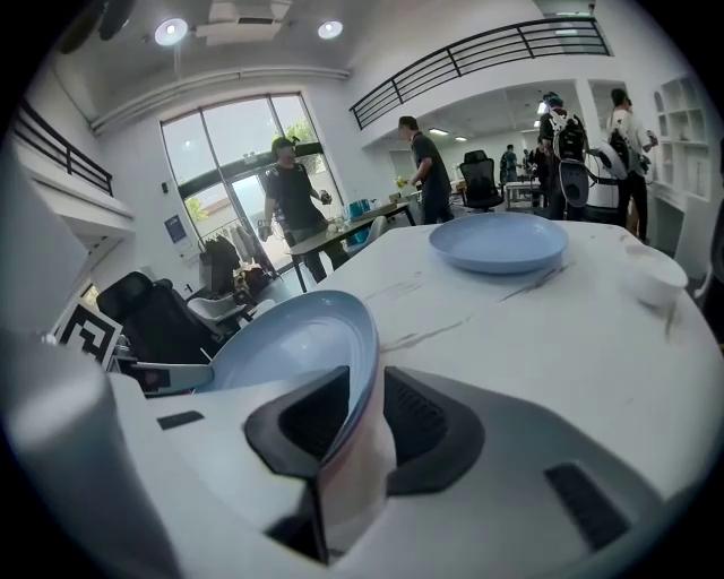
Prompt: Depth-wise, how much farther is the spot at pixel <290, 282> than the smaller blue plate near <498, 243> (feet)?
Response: about 8.9 feet

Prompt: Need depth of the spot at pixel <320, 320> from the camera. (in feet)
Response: about 0.6 feet

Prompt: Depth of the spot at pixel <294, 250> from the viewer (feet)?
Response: about 3.9 feet

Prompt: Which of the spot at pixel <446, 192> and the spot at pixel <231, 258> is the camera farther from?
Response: the spot at pixel <231, 258>

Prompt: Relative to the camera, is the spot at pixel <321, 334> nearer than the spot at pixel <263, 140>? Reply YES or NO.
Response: YES

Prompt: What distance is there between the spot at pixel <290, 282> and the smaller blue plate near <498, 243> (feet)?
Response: about 10.5 feet

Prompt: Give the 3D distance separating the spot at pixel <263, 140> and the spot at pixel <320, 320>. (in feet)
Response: about 15.5 feet

